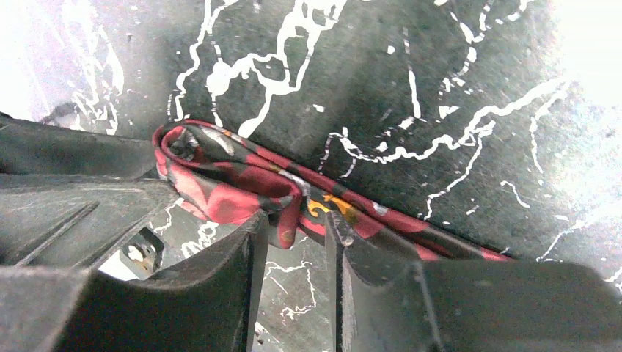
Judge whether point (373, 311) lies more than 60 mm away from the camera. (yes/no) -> No
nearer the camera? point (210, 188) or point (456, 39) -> Point (456, 39)
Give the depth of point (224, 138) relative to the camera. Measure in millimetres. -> 170 mm
